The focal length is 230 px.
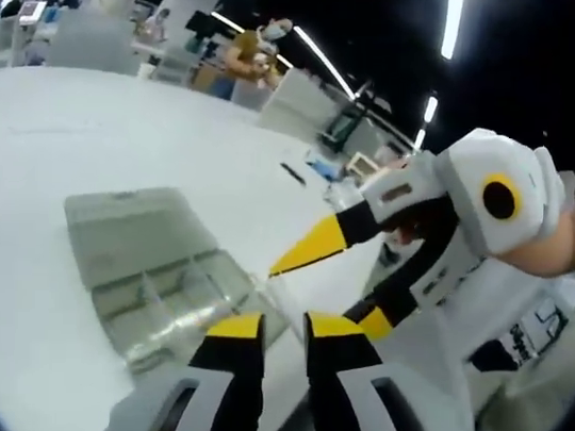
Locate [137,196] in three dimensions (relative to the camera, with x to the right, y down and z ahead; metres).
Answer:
(-0.188, -0.024, 0.239)

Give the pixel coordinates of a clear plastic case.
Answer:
(160, 278)

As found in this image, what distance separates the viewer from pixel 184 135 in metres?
0.530

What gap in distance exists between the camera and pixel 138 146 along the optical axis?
0.370 m

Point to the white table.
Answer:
(26, 150)

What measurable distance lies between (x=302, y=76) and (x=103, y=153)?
109.3 centimetres

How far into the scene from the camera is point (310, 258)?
12.4 centimetres

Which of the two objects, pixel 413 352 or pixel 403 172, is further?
pixel 413 352

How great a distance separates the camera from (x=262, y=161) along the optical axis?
0.717 m

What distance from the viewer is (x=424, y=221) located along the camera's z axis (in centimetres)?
15.3

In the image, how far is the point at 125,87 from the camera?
1.835ft

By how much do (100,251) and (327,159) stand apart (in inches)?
58.01

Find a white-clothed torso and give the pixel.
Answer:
(560, 378)

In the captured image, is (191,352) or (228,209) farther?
(228,209)

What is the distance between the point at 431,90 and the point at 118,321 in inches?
182.24

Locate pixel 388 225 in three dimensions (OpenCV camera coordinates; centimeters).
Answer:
(6.3, 0.6, 13.1)

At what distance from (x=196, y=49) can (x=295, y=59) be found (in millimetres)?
1973

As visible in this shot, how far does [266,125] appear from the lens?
117.7 cm

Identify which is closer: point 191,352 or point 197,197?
point 191,352

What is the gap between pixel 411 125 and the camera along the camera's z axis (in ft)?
14.442
